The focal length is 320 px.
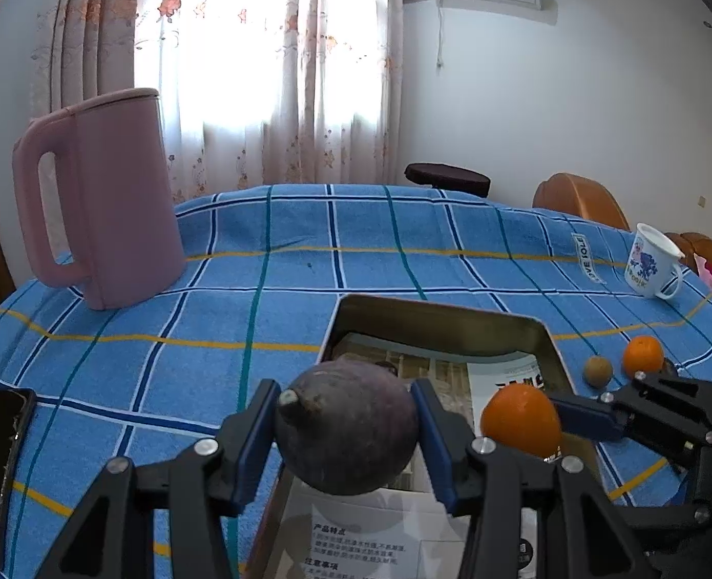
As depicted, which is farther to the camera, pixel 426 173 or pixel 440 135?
pixel 440 135

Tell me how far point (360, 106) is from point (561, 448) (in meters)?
2.12

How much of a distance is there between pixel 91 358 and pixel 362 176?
2.06 m

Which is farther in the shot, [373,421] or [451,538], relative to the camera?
[451,538]

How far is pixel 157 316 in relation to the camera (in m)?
0.24

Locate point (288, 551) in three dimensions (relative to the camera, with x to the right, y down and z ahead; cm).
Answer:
(-2.9, 11.8, 10.2)

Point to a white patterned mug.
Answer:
(653,262)

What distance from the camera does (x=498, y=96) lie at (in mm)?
1893

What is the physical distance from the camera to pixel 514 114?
1.91 meters

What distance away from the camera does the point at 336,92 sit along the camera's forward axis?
1497 mm

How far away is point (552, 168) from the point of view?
6.407ft

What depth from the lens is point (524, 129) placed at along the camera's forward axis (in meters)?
1.93

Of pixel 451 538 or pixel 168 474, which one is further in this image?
pixel 451 538

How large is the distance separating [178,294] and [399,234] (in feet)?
0.86

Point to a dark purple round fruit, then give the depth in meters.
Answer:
(349,426), 0.082 meters

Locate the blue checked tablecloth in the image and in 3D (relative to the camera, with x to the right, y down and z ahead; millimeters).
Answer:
[302, 274], at (-55, -15, 321)

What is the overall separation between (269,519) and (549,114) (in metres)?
2.67

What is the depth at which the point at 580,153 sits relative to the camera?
1.79m

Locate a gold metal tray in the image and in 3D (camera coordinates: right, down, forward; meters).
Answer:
(436, 313), at (0.054, 0.016, 0.207)

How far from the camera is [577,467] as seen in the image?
0.191ft

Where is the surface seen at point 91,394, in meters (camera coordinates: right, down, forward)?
(-0.191, 0.073, 0.156)

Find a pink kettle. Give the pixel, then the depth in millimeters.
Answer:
(97,198), 203 millimeters
